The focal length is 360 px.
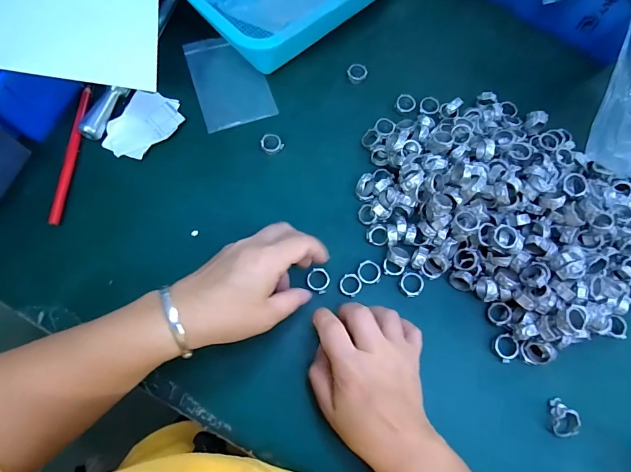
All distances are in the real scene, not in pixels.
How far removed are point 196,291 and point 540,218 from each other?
31.0 cm

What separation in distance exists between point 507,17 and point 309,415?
1.669 feet

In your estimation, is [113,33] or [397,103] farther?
[397,103]

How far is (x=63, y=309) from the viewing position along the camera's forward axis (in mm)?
334

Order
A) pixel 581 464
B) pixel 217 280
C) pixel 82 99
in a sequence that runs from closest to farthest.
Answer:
pixel 217 280
pixel 581 464
pixel 82 99

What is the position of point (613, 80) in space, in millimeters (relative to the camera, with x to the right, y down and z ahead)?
(310, -161, 373)

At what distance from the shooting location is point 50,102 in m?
0.37

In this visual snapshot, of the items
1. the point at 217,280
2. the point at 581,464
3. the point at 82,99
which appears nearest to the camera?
the point at 217,280

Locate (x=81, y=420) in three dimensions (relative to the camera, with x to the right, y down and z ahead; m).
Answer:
(-0.159, 0.125, 0.244)

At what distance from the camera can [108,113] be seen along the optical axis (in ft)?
1.26

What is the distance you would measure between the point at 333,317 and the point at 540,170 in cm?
23.8

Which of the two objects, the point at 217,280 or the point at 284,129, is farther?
the point at 284,129

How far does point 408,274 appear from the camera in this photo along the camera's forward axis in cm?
34.5

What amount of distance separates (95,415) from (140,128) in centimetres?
27.8

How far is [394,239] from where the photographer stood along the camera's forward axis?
345mm

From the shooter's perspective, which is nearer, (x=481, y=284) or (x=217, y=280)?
(x=217, y=280)

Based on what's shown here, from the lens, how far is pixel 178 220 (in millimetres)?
362

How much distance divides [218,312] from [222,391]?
0.362 feet

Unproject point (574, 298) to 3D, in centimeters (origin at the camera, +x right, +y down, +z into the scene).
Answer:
(22.3, 5.3, 30.9)

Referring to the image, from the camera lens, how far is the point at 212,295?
25.0 centimetres

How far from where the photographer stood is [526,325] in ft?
1.04

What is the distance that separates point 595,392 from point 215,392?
1.125ft

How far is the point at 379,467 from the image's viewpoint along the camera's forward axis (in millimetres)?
267
